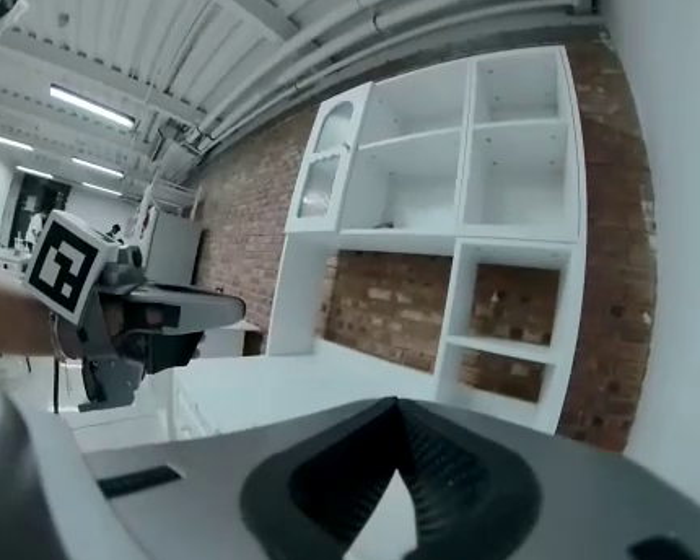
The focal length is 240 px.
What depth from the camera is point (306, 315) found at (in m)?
1.14

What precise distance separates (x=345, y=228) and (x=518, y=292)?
0.63 meters

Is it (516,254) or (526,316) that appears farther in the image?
(526,316)

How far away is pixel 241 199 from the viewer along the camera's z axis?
208.8 cm

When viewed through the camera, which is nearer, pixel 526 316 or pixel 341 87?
pixel 526 316

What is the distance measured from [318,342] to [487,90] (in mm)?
1260

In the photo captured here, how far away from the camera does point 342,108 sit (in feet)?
3.07

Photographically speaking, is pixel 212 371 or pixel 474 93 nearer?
pixel 474 93

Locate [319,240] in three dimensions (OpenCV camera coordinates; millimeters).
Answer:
(-125, -162, 1020)

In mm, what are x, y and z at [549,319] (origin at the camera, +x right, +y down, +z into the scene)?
(624, 131, 615)

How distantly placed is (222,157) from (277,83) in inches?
58.00

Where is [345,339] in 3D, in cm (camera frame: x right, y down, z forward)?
(-2.3, 27.5, 114.2)

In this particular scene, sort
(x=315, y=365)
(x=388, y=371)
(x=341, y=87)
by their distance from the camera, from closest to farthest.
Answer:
(x=388, y=371) < (x=315, y=365) < (x=341, y=87)

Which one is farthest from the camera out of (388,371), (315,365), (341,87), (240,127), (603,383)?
(240,127)

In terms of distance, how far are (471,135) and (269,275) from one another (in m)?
1.39

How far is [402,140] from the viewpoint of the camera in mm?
723

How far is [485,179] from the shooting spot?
694mm

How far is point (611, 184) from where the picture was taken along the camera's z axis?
1.681 feet

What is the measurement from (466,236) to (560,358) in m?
0.36

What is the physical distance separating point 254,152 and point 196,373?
2060 millimetres

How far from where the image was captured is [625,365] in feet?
1.43

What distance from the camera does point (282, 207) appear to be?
1637 millimetres

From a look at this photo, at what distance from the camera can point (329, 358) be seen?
1.08m
